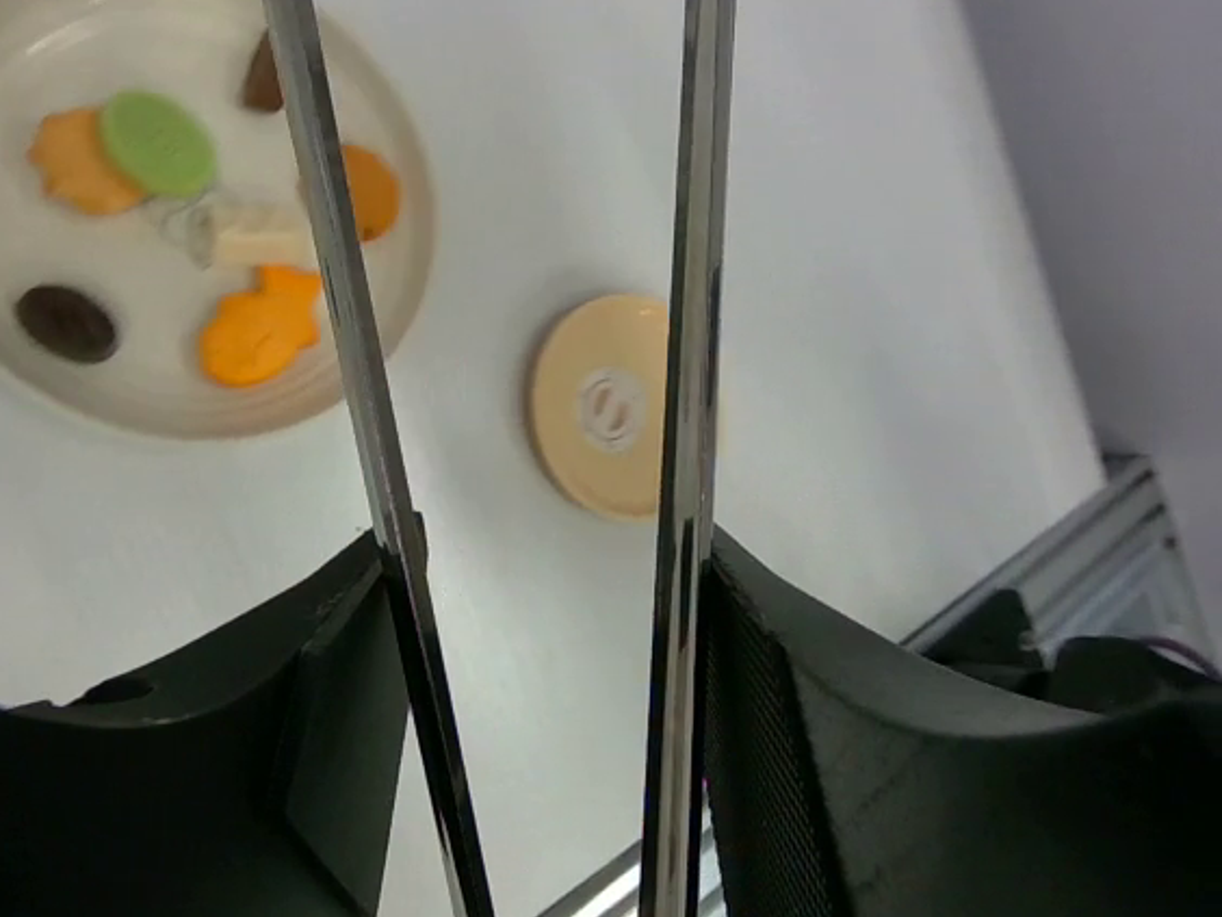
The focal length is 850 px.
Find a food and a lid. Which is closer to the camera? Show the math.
Food: pixel (68, 152), depth ≈ 30.9 cm
Lid: pixel (603, 358), depth ≈ 42.7 cm
Comparison: 30.9 < 42.7
Closer to the camera: food
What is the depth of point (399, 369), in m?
0.387
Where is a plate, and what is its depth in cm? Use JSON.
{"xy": [87, 27], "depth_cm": 32.9}
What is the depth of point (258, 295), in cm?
34.5
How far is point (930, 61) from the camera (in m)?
0.597
